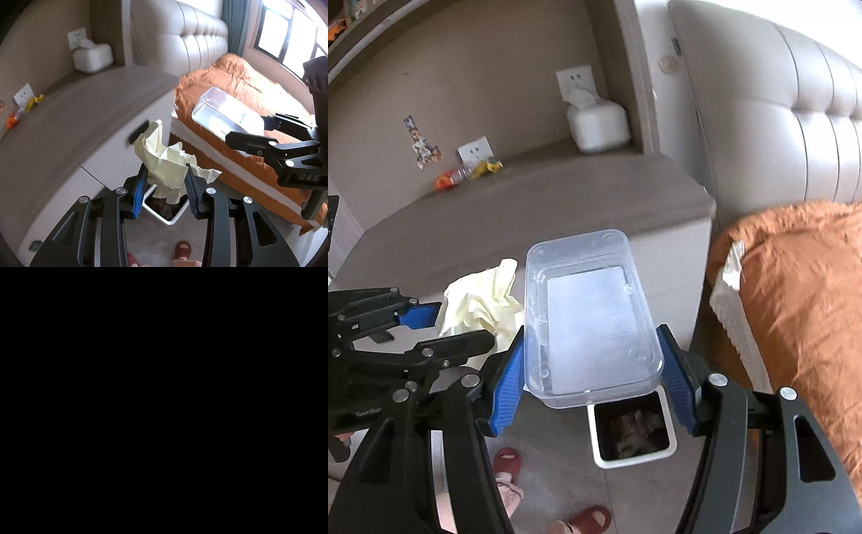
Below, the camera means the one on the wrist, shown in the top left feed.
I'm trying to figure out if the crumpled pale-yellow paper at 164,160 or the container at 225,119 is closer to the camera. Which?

the crumpled pale-yellow paper

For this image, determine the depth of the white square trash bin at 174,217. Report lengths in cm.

54.8 centimetres

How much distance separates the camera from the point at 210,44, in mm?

868 millimetres

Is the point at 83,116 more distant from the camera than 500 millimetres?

no

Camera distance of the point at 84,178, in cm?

21.1 centimetres

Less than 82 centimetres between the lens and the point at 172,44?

yes

